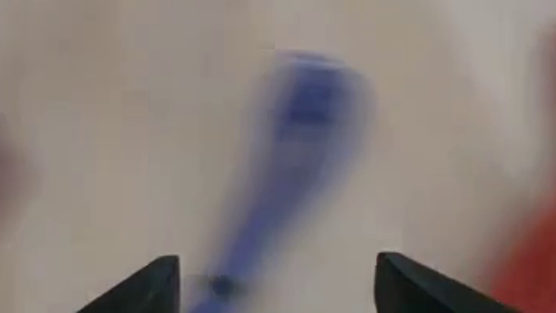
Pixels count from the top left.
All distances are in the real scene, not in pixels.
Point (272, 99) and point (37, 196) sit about 0.100 metres from each other.
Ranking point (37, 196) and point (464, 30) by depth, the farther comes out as point (464, 30).
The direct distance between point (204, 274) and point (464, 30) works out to 0.146 metres.
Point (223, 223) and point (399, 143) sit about 0.073 metres from each other.
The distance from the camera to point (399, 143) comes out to 0.200 metres.
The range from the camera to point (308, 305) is 0.173 metres.
